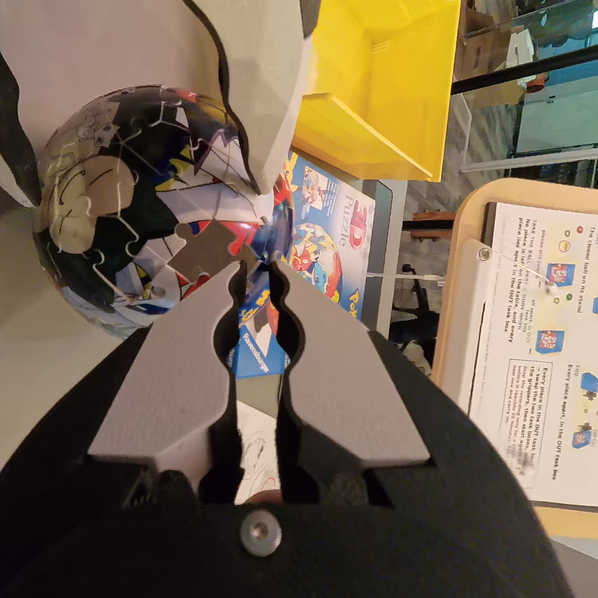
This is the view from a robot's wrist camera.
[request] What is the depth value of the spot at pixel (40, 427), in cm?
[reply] The spot at pixel (40, 427) sits about 6.2 cm away.
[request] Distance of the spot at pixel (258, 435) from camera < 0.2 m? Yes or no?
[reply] No.
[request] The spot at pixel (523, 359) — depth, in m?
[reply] Looks like 0.355 m.
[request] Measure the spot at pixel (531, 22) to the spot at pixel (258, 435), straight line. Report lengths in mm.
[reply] roughly 5338 mm
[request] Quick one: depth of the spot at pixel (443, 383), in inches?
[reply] Maybe 13.3 in.
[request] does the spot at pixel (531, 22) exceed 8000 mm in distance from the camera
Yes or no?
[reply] No.
